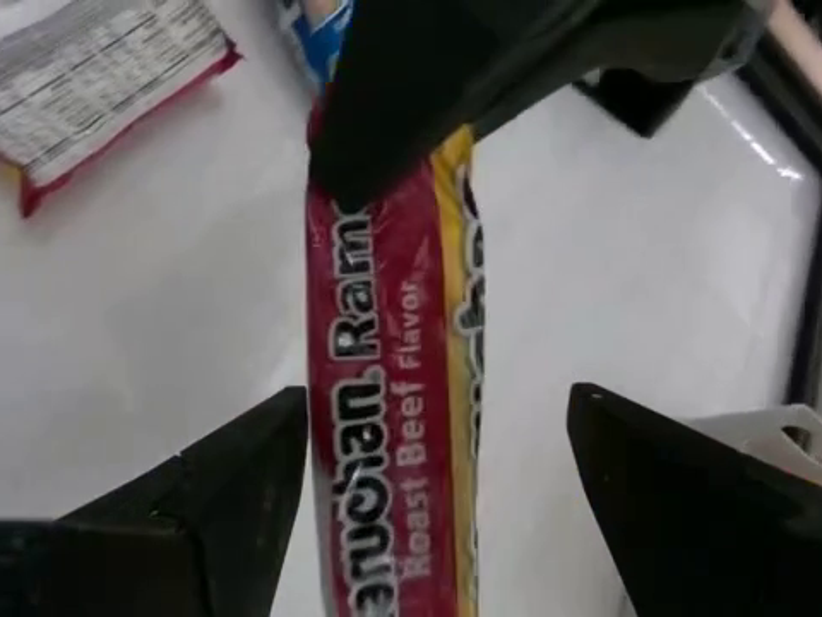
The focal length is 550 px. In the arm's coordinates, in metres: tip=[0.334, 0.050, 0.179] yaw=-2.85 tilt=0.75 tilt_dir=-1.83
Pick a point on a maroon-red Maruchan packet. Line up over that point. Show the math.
Maroon-red Maruchan packet: at (398, 251)
Where the gripper would land: (435, 405)
Gap right in the image ≈ -0.017 m
Gap up in the image ≈ 0.023 m
Image right, in the arm's axes = (cos(yaw), sin(yaw)) = (cos(-2.85), sin(-2.85)) = (-0.958, -0.287)
Image up, in the arm's axes = (-sin(yaw), cos(yaw)) = (0.287, -0.958)
Move = gap right × image right + gap up × image up = -0.017 × (-0.958, -0.287) + 0.023 × (0.287, -0.958) = (0.023, -0.017) m
Goal = tip + move = (0.334, 0.050) + (0.023, -0.017) = (0.357, 0.033) m
Distance to move = √(0.023² + (-0.017)²) = 0.029 m
Lined up already (within 0.02 m)? 0.029 ≥ 0.02, so no
